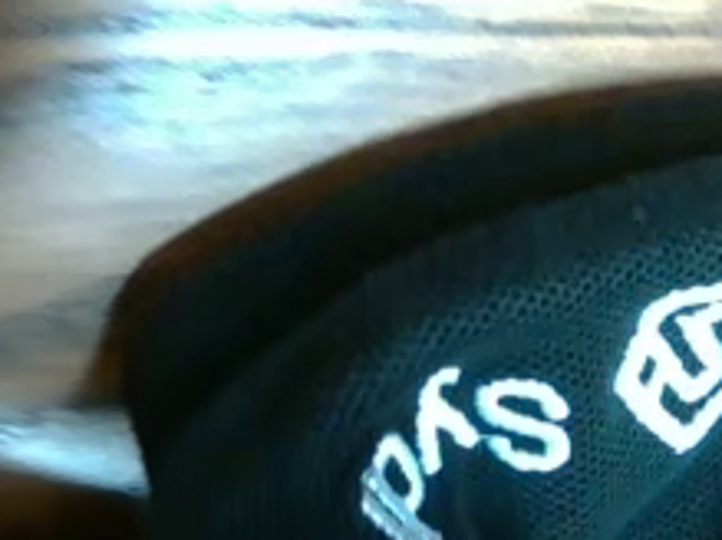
Prompt: depth of the point at [588, 136]
1) 4 centimetres
2) 11 centimetres
3) 3 centimetres
4) 7 centimetres
Response: 2)

Prompt: I'm checking: the point at [539, 172] further than 20 centimetres from the camera?
1) Yes
2) No
Response: 2)

Prompt: Is it more than 3.5 centimetres from the camera to the point at [420, 367]?
1) Yes
2) No
Response: 1)

